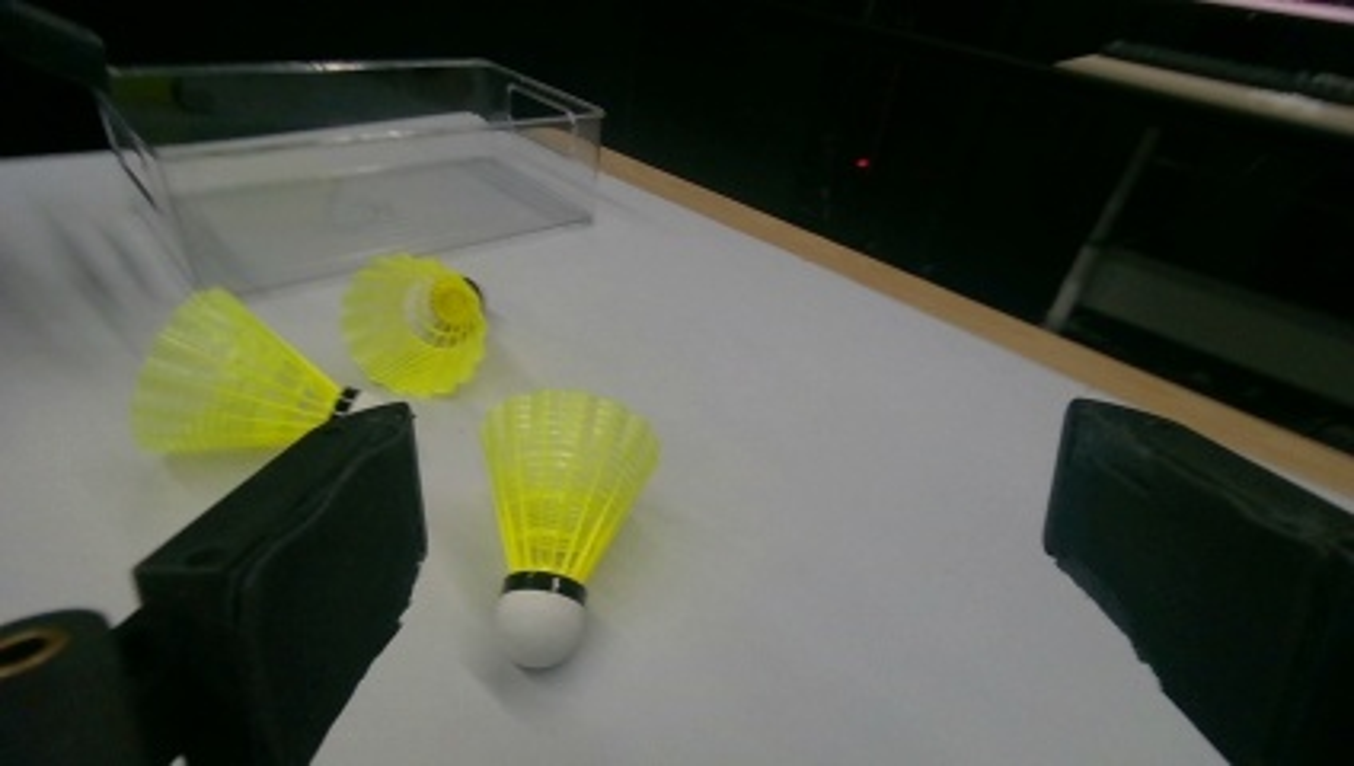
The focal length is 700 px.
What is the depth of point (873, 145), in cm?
193.0
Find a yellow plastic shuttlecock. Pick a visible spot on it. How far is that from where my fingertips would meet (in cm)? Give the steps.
Where the fingertips would meet: at (730, 423), depth ≈ 11.2 cm
Yellow plastic shuttlecock: at (570, 448), depth ≈ 22.3 cm
Ahead = object depth − fingertip depth = 22.3 − 11.2 = 11.1 cm
Right of the fingertips ≈ -4.3 cm
Down from the fingertips ≈ 1.5 cm
Straight-line distance = √(ahead² + right² + down²) = √(11.1² + (-4.3)² + 1.5²) = 12.0 cm
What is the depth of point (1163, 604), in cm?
7.2
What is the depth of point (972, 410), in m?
0.371
